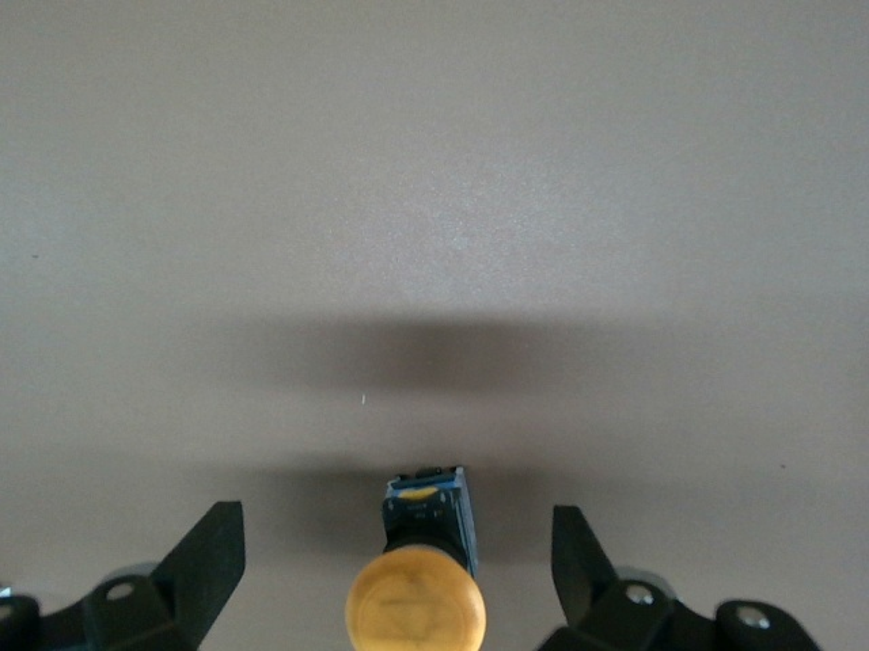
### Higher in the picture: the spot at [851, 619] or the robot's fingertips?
The robot's fingertips are higher in the picture.

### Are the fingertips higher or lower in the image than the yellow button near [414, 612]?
In the image, the fingertips appear higher than the yellow button near [414, 612].

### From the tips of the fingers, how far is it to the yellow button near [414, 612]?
It's 0.031 m.

